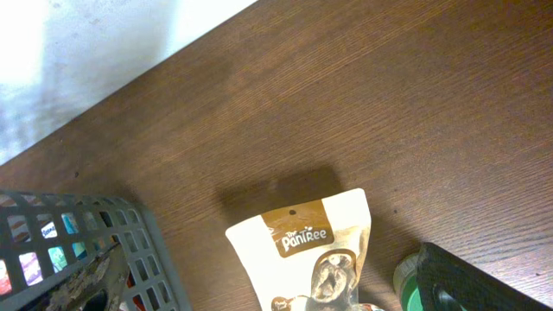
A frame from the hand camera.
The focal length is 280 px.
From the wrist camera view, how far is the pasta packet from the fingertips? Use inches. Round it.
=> The fingertips are 10 inches from the pasta packet.
